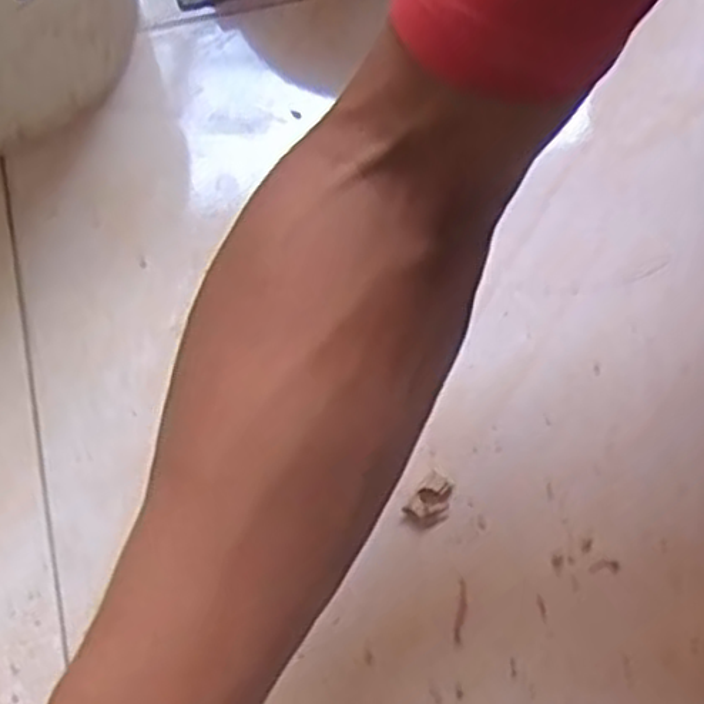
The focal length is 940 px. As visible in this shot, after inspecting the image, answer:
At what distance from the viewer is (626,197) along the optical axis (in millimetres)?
500

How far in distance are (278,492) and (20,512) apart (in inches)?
8.90

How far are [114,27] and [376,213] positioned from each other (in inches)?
10.47

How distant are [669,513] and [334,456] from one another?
23.2 cm

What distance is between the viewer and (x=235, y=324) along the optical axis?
0.968 feet

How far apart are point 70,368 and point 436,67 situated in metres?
0.27

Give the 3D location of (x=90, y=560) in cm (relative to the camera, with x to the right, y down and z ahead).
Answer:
(-12.7, 10.1, 44.9)

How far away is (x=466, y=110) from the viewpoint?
0.939 ft

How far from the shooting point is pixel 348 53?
540 mm

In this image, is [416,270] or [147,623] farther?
[416,270]

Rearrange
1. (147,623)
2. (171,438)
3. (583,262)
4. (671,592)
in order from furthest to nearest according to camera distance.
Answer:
(583,262) > (671,592) > (171,438) > (147,623)

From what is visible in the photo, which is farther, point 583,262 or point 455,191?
point 583,262

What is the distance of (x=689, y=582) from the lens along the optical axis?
0.44 m

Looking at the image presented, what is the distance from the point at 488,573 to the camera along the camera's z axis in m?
0.45

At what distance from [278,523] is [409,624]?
184mm

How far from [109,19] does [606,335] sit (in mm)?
302

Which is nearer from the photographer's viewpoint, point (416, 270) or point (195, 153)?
point (416, 270)

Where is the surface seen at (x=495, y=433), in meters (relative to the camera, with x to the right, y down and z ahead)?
(0.070, 0.040, 0.465)

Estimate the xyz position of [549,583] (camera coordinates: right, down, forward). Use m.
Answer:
(0.092, 0.108, 0.442)

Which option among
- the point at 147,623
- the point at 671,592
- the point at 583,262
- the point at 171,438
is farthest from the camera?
the point at 583,262

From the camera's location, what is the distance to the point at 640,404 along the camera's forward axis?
0.47 metres

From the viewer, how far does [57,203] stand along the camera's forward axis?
1.647 ft

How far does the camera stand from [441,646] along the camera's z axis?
1.421 feet
